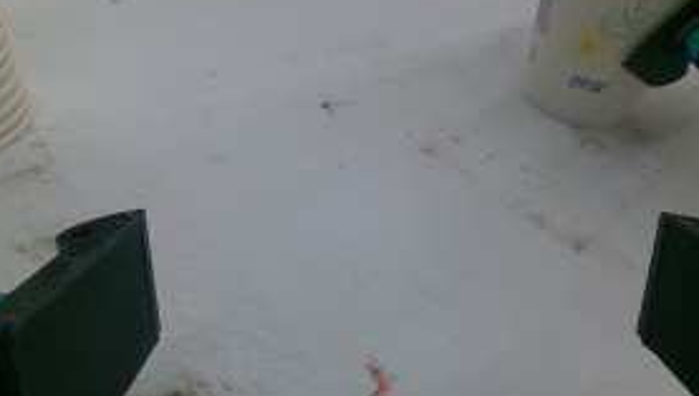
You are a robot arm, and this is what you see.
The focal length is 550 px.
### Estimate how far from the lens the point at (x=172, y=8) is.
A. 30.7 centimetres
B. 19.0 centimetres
A

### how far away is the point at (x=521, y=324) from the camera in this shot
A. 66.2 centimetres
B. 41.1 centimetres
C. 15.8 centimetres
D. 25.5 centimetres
C

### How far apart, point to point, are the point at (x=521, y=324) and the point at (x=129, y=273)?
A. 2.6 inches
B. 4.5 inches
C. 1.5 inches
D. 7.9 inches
B

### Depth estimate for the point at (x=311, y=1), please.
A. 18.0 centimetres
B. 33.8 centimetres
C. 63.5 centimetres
B

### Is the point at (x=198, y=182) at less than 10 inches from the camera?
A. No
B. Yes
B

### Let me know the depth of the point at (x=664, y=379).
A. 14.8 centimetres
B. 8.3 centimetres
A

